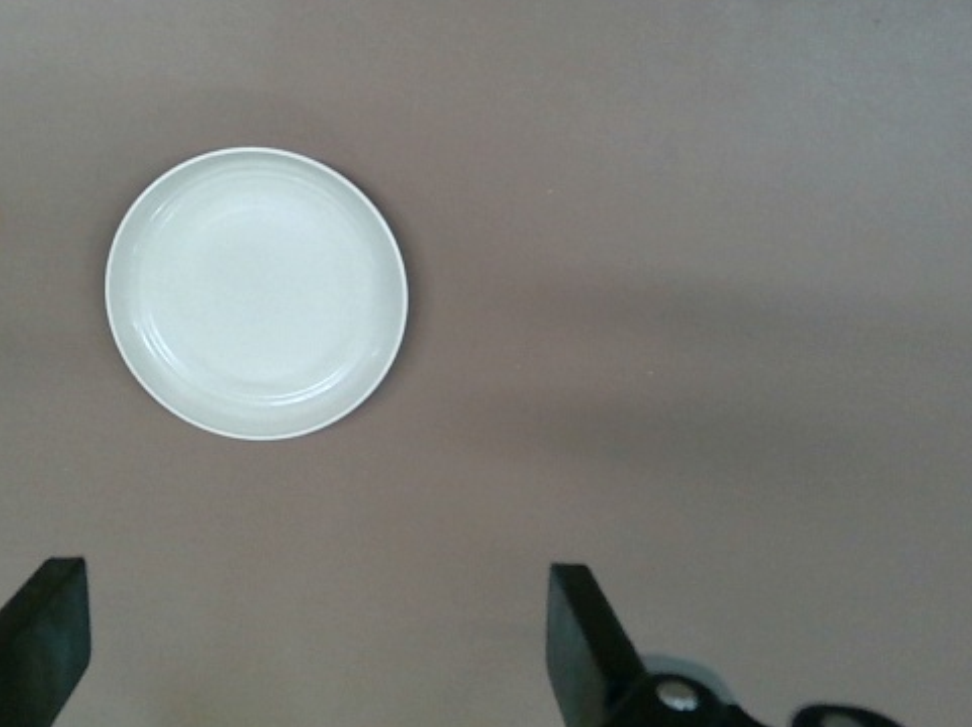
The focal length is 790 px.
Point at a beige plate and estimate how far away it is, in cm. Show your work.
Pixel: (257, 295)
Edges: (108, 257), (406, 331)
Size in the image = sqrt((406 - 108)**2 + (331 - 257)**2) = 307 px
Actual size ~ 20.1 cm
Depth = focal length * actual size / size in the image = 790 * 20.1 / 307 = 51.7 cm
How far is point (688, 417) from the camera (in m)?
0.554
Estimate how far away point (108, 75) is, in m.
0.505
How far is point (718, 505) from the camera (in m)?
0.569
